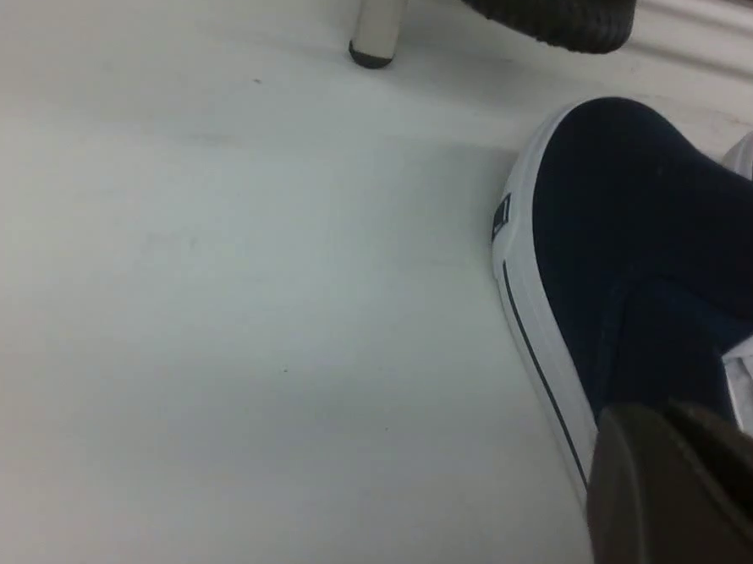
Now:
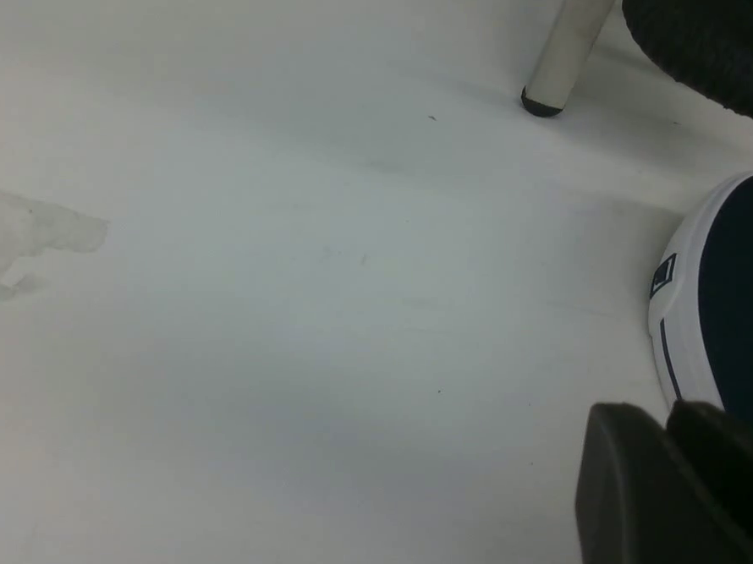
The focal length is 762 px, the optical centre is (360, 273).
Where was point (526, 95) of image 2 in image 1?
[354, 47]
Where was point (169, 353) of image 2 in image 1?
out of view
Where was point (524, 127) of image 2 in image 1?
[355, 81]
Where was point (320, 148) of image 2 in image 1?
[135, 128]
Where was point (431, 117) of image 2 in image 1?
[257, 81]
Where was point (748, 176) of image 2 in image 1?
[575, 106]
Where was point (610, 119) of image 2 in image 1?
[442, 64]
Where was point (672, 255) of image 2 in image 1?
[507, 195]
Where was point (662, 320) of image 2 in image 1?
[503, 262]
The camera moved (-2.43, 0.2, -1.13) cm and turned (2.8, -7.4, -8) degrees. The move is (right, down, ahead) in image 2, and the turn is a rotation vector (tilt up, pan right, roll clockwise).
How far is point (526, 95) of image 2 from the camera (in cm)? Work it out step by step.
Same point in image 1: (354, 47)
Lens distortion: small
Corrected for the turn = (354, 47) rotated by (-2.8, 7.4, 8) degrees = (481, 93)
Disparity in x = 481 - 526 = -45 px
Pixels from centre = 481 - 360 = 121 px
Depth = (focal length * move right - pixels from centre * move ahead) / disparity = (762 * (-2.43) - 121 * (-1.13)) / (-45) = (-1851.66 - (-136.73)) / (-45) = -1714.93 / (-45) = 38.1 cm
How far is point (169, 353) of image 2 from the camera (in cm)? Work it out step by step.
Same point in image 1: out of view, so can't triangulate
Depth ~ 24.3 cm
